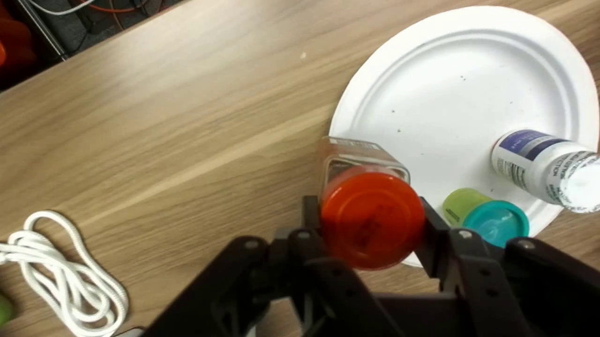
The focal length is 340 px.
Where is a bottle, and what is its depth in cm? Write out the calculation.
Pixel: (545, 167)
Opposite edges: (539, 198), (559, 138)
Apparent size = sqrt((559 - 539)^2 + (198 - 138)^2) = 63 px
Real size: about 4.5 cm
Depth = focal length * real size / apparent size = 340 * 4.5 / 63 = 24.3 cm
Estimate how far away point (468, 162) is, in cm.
30.4
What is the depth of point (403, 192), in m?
0.140
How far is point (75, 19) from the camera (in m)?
1.322
